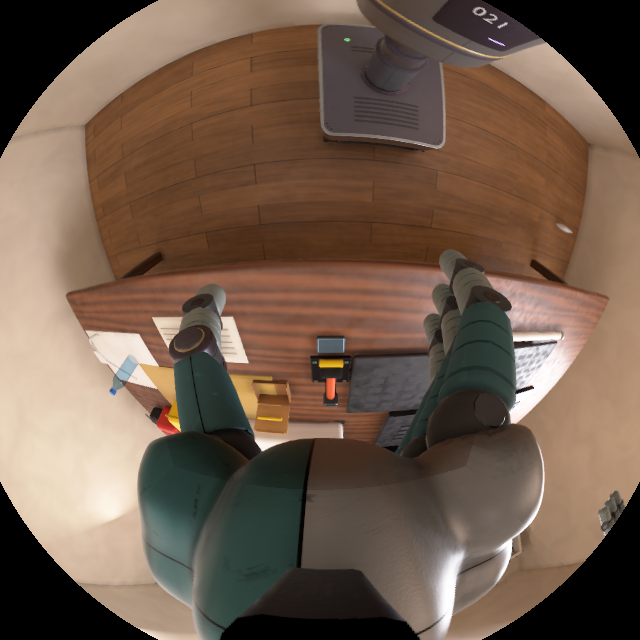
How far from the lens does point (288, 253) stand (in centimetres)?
123.3

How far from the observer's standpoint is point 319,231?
3.767 feet

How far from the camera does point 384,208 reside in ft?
3.436

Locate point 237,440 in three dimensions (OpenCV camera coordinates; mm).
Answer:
(-35, 51, 78)

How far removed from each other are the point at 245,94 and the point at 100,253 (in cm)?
166.1

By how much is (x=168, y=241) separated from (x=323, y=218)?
105.4 centimetres

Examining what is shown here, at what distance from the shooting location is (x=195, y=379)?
0.321 feet

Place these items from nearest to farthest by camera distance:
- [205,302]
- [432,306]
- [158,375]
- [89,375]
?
1. [205,302]
2. [432,306]
3. [158,375]
4. [89,375]

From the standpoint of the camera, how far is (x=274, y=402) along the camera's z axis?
0.787 m

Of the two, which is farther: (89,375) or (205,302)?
(89,375)

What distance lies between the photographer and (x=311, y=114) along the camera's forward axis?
739 mm

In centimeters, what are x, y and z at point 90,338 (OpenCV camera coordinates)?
(-125.0, 10.1, 69.4)

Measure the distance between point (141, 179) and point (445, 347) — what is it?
1.742 m

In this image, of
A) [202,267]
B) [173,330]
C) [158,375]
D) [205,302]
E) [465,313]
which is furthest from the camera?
[158,375]

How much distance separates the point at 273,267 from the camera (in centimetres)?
50.0

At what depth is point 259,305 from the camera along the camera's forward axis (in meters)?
0.567

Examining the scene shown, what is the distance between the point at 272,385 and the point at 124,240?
162.9 cm

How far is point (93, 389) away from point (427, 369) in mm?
2298

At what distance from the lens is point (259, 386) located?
2.579 ft

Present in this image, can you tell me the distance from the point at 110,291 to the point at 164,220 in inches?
31.38

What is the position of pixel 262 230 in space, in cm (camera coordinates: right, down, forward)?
(-33.2, -51.7, 114.5)

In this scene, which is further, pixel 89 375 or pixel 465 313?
pixel 89 375

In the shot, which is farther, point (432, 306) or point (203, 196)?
point (203, 196)
